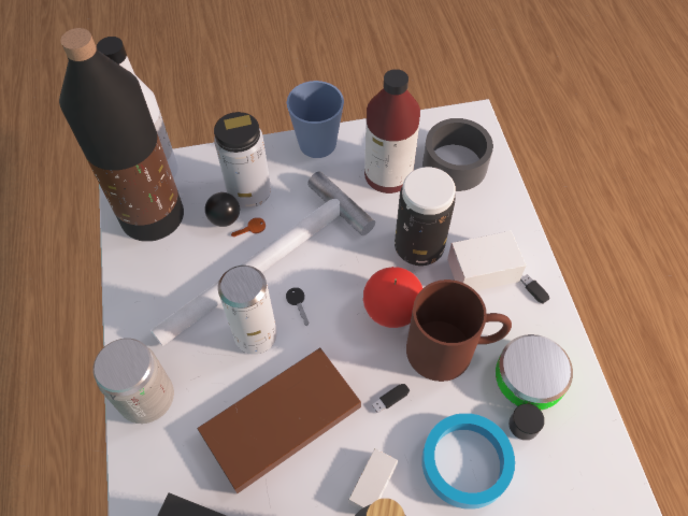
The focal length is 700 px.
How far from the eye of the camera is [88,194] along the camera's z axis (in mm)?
1892

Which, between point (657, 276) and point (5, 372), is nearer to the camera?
point (5, 372)

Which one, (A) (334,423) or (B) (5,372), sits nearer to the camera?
(A) (334,423)

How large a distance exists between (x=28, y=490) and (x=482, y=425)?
113.7cm

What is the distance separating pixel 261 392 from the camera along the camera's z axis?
80.6 cm

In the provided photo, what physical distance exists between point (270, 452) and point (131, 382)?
17.0cm

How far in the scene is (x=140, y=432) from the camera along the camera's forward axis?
2.641 feet

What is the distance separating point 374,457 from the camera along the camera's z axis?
768 millimetres

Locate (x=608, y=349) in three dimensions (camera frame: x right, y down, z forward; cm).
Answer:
(62.9, 21.8, 165.0)

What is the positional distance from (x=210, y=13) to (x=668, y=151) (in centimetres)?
146.5

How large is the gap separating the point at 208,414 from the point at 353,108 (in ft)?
4.568

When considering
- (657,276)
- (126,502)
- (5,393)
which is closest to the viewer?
(126,502)

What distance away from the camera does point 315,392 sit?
806 millimetres

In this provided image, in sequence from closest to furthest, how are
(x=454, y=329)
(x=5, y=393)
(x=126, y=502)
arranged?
(x=126, y=502)
(x=454, y=329)
(x=5, y=393)

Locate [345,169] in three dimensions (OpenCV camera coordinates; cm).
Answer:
(0.2, -12.7, 99.9)

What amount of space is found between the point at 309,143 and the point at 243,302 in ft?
1.051

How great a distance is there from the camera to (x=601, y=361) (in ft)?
5.364

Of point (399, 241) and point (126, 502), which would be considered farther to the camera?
point (399, 241)

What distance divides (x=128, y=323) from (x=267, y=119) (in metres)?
1.247

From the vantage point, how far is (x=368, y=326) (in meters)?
0.872

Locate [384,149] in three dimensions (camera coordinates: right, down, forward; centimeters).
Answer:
(5.2, -13.9, 89.8)

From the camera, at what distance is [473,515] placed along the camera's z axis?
0.756 m

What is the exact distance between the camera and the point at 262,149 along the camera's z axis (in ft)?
2.909
